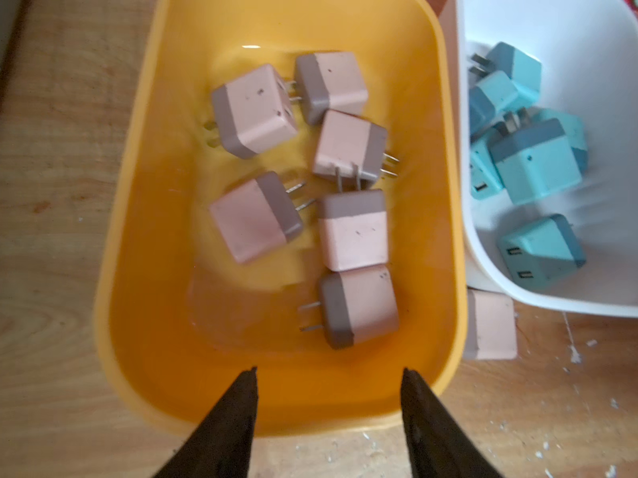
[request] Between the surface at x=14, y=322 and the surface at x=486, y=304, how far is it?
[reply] approximately 285 mm
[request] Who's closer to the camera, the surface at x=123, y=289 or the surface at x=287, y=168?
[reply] the surface at x=123, y=289
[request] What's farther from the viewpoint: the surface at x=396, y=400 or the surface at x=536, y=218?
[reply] the surface at x=536, y=218
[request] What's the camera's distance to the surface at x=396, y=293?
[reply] approximately 184 mm
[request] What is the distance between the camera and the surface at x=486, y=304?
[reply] approximately 177 mm
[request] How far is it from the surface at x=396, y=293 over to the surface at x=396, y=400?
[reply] approximately 71 mm
